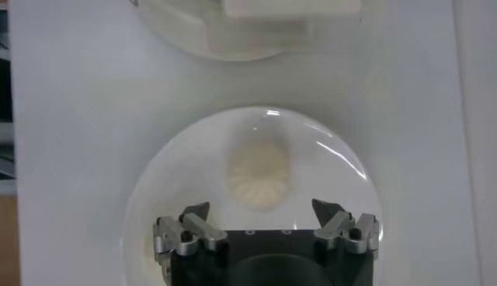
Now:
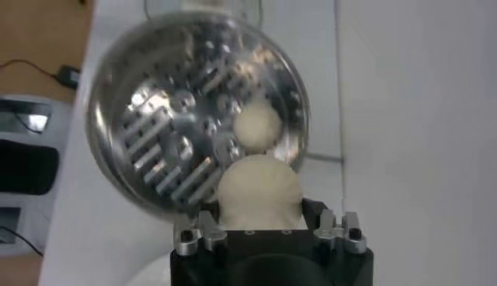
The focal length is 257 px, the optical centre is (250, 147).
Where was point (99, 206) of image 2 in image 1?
[84, 65]
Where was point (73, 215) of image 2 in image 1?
[46, 82]
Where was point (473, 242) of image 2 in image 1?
out of view
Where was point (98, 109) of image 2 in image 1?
out of view
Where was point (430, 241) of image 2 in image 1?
out of view
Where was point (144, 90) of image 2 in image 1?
out of view
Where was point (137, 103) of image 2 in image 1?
out of view
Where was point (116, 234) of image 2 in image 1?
[118, 104]
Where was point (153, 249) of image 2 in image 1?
[178, 121]
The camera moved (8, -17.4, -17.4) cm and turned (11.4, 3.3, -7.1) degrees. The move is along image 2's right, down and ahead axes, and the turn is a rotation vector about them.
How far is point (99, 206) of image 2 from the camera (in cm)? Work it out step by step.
In image 1: (84, 65)
Lens distortion: small
Corrected for the turn = (84, 65) rotated by (-11.4, -3.3, 7.1) degrees = (80, 96)
Disparity in y = 96 - 206 = -110 px
Pixels from centre = 96 - 147 = -51 px
Depth = (focal length * move down - pixels from centre * move ahead) / disparity = (257 * (-17.4) - (-51) * (-17.4)) / (-110) = (-4471.8 - 887.4) / (-110) = -5359.2 / (-110) = 48.7 cm
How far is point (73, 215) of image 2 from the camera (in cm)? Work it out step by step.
In image 1: (46, 82)
Lens distortion: small
Corrected for the turn = (46, 82) rotated by (-11.4, -3.3, 7.1) degrees = (36, 107)
Disparity in y = 107 - 215 = -108 px
Pixels from centre = 107 - 147 = -40 px
Depth = (focal length * move down - pixels from centre * move ahead) / disparity = (257 * (-17.4) - (-40) * (-17.4)) / (-108) = (-4471.8 - 696) / (-108) = -5167.8 / (-108) = 47.9 cm
